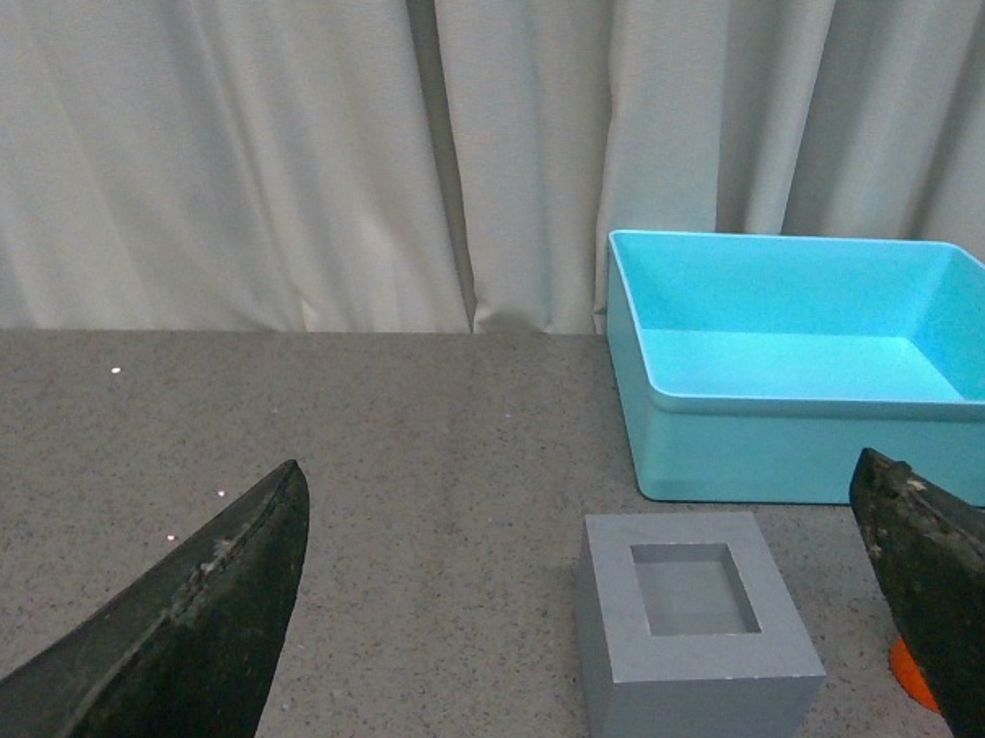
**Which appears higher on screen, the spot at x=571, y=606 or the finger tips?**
The finger tips.

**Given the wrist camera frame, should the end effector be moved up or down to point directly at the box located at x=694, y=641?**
Down.

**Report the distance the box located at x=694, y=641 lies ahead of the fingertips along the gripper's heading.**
10.2 cm.

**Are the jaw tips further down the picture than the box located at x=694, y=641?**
No.

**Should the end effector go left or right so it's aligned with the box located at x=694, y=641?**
Right.

